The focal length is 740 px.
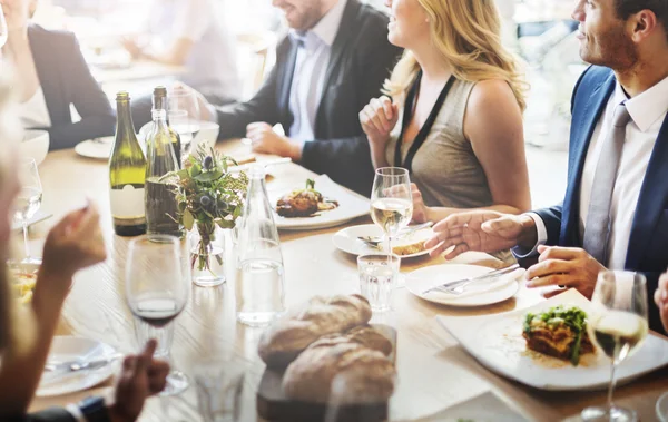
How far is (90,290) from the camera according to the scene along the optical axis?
1.32 metres

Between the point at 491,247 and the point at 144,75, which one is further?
the point at 144,75

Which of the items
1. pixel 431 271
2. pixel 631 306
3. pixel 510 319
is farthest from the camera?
pixel 431 271

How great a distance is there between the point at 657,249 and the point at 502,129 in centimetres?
74

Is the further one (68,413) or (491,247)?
(491,247)

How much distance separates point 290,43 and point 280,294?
2089 mm

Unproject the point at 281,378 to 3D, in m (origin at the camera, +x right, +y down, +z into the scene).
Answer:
(-0.07, 0.21, 0.94)

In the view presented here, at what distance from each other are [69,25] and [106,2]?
476 millimetres

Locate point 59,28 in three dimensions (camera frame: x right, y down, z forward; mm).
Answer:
(-1268, -844, 3406)

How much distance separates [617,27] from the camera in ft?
5.21

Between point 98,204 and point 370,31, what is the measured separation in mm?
1425

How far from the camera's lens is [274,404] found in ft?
2.92

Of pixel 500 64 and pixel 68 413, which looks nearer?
pixel 68 413

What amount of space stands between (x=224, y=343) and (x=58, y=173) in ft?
4.11

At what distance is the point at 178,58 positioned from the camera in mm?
3836

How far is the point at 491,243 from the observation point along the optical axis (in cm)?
164

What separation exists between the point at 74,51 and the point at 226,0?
4.46 ft

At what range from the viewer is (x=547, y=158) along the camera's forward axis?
15.3 ft

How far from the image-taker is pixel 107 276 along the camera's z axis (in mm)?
1389

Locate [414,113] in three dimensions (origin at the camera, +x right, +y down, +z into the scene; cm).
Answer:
(27, -33, 246)

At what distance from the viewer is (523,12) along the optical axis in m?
5.02

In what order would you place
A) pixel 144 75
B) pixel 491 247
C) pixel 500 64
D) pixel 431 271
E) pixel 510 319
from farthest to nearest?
1. pixel 144 75
2. pixel 500 64
3. pixel 491 247
4. pixel 431 271
5. pixel 510 319

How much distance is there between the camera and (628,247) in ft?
5.00
